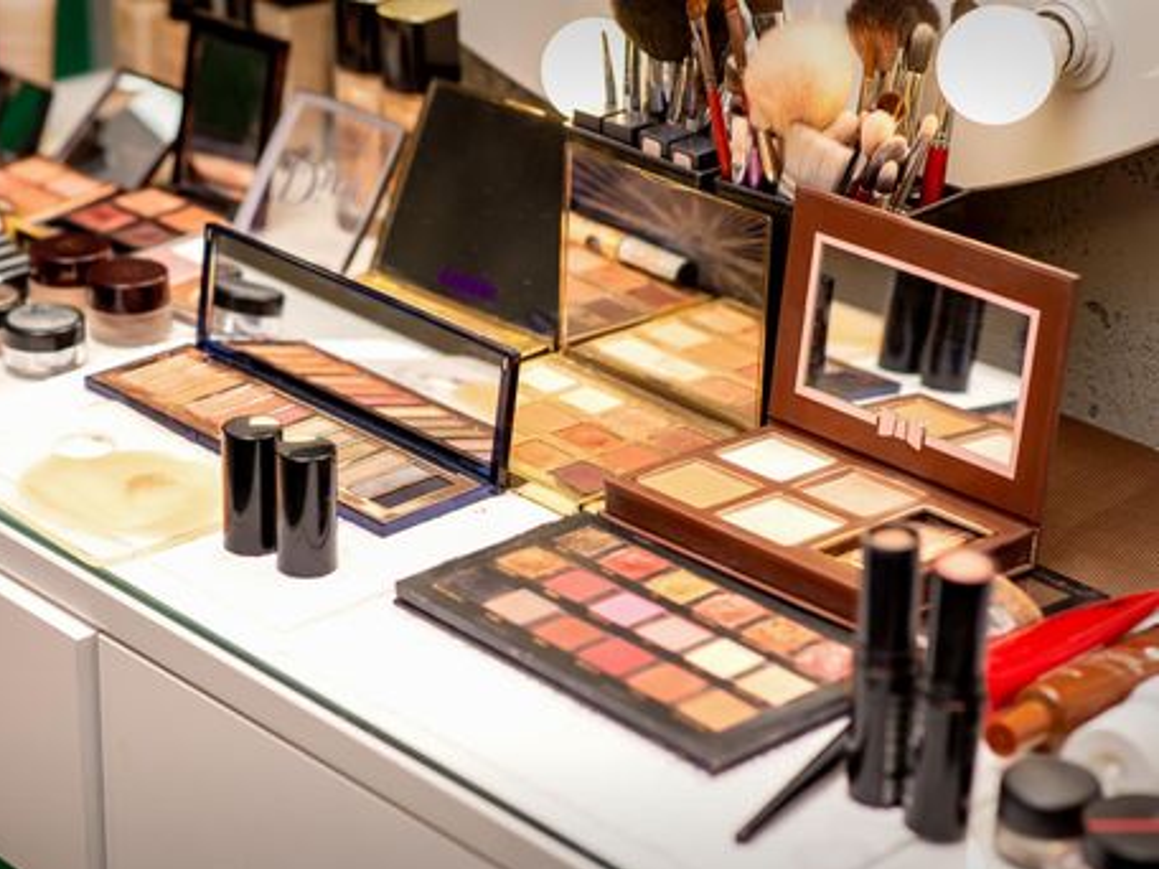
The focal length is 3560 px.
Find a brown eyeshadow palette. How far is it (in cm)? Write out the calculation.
Position in the image: (646, 639)
Edge pixels: (407, 578), (845, 705)
Apparent size = sqrt((845 - 407)^2 + (705 - 578)^2) = 456 px
Actual size: about 17.0 cm
Depth = focal length * actual size / apparent size = 3560 * 17.0 / 456 = 132.7 cm
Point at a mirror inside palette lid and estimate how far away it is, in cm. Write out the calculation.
Position in the image: (362, 354)
Edge pixels: (207, 273), (509, 430)
Apparent size = sqrt((509 - 207)^2 + (430 - 273)^2) = 340 px
Actual size: about 14.4 cm
Depth = focal length * actual size / apparent size = 3560 * 14.4 / 340 = 150.8 cm
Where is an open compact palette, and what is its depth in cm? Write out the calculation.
Position in the image: (880, 433)
Edge pixels: (707, 560), (1043, 265)
Apparent size = sqrt((1043 - 707)^2 + (560 - 265)^2) = 447 px
Actual size: about 17.3 cm
Depth = focal length * actual size / apparent size = 3560 * 17.3 / 447 = 137.8 cm
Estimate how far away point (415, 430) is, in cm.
146.3
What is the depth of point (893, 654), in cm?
122.0
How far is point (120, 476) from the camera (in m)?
1.454
